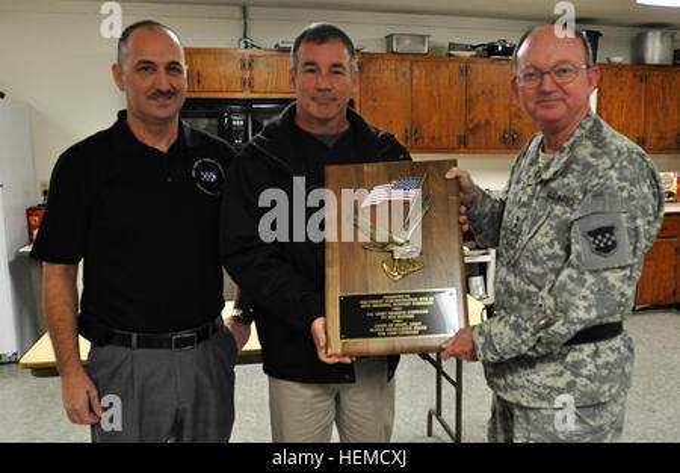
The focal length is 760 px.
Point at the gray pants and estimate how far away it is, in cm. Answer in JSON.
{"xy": [165, 392], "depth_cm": 181.3}
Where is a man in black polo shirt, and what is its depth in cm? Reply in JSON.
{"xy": [141, 263], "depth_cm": 178.8}
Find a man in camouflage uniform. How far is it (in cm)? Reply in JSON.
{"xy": [561, 256], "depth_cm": 160.5}
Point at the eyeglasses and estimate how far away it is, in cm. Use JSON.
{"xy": [555, 74], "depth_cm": 162.6}
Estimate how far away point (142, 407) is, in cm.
181.4
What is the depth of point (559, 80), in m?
1.62
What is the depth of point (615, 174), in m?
1.56
